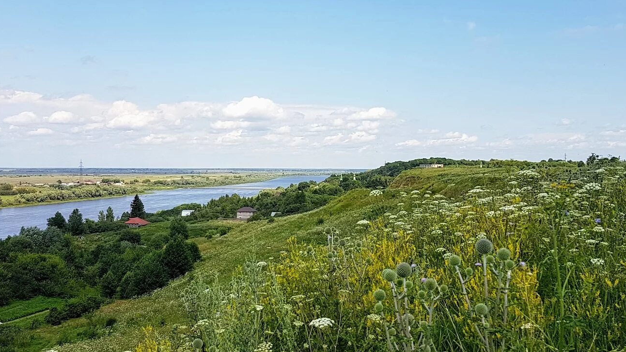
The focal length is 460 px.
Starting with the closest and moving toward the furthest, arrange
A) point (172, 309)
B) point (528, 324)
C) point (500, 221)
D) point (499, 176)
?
1. point (528, 324)
2. point (500, 221)
3. point (499, 176)
4. point (172, 309)

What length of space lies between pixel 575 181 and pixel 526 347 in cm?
693

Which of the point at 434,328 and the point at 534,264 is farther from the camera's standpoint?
the point at 534,264

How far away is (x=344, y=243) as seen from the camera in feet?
19.8

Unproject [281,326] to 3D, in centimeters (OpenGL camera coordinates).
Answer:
(-28, -134, -407)

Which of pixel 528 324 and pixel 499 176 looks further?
pixel 499 176

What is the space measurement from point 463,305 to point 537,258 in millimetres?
2170

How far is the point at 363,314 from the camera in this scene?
12.5 feet

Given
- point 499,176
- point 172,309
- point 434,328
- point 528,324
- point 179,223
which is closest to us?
point 528,324

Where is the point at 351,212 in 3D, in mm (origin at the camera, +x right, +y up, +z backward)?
(2406, -2372, -29314)

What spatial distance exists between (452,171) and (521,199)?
107ft

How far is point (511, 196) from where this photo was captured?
6.72m

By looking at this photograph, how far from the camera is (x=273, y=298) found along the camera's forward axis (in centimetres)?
414

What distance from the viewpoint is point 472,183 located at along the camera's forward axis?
21006mm

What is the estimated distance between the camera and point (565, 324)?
2440 mm

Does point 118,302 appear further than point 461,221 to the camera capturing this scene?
Yes

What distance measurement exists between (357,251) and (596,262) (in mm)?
2628

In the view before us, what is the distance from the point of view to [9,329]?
53632mm

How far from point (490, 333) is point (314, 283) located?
7.83 ft

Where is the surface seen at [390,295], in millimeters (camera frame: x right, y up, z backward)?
(590, -916, -3535)

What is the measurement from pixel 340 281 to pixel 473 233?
1858 millimetres

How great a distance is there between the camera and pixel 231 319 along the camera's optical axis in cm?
333

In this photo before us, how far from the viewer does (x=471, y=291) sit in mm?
3415
